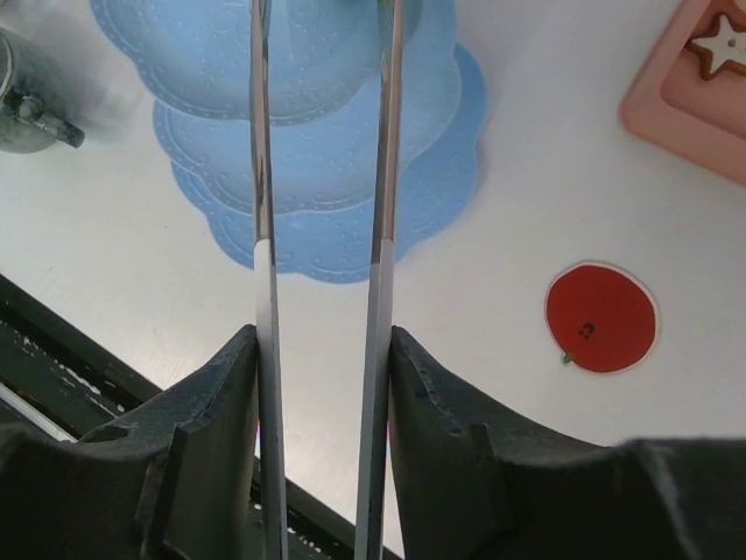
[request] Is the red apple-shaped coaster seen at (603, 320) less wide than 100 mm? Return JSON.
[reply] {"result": true}
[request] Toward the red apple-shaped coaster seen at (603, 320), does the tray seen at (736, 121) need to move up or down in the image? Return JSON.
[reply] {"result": "down"}
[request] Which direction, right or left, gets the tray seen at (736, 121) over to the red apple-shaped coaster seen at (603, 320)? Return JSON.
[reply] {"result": "left"}
